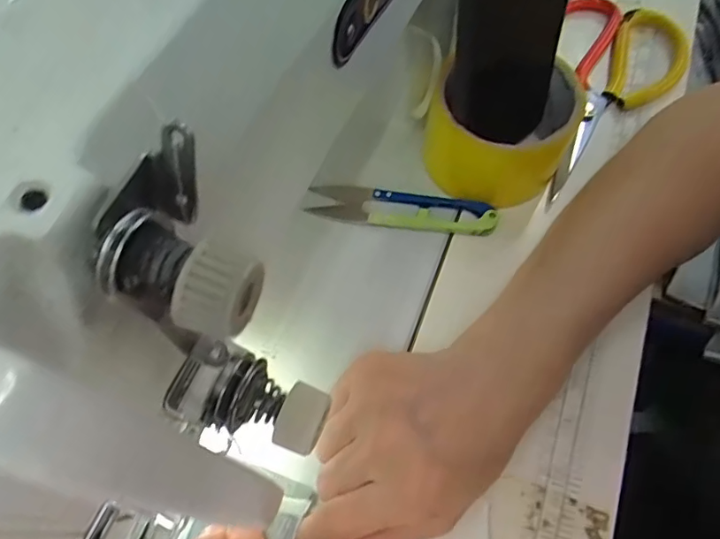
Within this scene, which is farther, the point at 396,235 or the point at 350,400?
the point at 396,235

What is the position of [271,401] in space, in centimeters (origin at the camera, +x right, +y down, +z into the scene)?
(-2.7, 4.0, 15.8)

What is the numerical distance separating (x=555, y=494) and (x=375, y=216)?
7.16 inches

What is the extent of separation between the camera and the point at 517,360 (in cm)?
25.3

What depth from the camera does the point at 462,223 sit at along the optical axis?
31.9 cm

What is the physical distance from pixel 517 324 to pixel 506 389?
3.7cm

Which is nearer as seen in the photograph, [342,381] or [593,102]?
[342,381]

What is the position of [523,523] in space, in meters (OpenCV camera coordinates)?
(0.078, 0.122, 0.253)

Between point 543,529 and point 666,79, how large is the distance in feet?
1.035

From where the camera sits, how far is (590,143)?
0.350 m

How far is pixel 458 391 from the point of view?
0.775 feet

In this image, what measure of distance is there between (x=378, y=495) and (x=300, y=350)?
4.04 inches

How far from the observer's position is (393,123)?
13.92 inches

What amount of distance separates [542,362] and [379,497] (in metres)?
0.101

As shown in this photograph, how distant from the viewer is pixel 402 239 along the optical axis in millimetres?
327

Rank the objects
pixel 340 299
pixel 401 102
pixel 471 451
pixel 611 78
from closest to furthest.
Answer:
1. pixel 471 451
2. pixel 340 299
3. pixel 401 102
4. pixel 611 78

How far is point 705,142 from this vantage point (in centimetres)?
28.5

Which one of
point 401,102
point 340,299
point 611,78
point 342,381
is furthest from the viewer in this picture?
point 611,78

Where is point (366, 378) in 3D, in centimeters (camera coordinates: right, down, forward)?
(0.3, 4.9, 23.9)

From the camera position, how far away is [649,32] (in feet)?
1.314

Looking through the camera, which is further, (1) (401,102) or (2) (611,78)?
(2) (611,78)

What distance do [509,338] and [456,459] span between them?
70 millimetres

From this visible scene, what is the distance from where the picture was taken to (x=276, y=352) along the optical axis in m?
0.291
